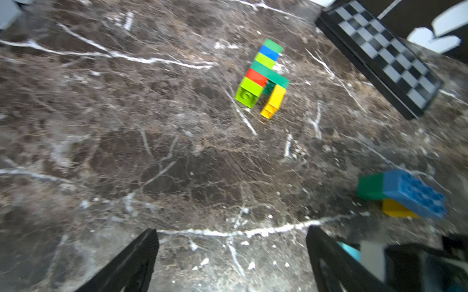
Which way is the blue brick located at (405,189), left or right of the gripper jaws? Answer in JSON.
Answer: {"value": "right"}
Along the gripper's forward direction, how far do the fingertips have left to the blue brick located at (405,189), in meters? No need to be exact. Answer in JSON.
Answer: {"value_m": 0.09}
